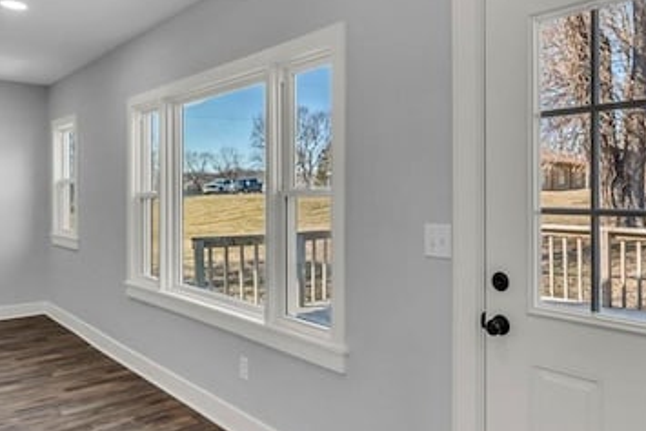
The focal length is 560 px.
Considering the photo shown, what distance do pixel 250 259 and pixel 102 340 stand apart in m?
2.13

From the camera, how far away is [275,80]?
279cm

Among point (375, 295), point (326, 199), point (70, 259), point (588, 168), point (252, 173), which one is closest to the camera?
point (588, 168)

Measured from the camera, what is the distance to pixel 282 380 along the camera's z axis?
277 cm

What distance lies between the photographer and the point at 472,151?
1801 millimetres

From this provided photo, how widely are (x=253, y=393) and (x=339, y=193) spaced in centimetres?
126

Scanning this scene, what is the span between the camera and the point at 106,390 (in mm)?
3884

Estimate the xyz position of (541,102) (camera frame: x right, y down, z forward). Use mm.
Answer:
(669, -345, 1655)

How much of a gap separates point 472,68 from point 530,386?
103 centimetres

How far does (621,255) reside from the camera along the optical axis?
151 centimetres

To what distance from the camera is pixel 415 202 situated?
205 cm

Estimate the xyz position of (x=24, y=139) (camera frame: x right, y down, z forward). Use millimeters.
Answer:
(-3117, -812, 6124)

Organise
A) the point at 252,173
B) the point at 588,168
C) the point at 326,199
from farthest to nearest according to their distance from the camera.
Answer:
the point at 252,173 > the point at 326,199 > the point at 588,168

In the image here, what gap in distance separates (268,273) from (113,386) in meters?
1.81

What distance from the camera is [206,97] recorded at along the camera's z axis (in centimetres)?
350

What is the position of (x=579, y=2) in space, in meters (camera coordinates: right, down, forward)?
(0.74, -0.61, 1.55)

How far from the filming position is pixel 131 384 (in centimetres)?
399

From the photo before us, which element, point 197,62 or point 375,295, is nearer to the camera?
point 375,295

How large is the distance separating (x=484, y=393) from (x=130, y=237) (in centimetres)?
315

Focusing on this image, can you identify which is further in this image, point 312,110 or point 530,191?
point 312,110

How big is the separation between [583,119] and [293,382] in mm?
1793

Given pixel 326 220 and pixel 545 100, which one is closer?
pixel 545 100

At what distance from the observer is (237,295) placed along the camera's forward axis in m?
3.42
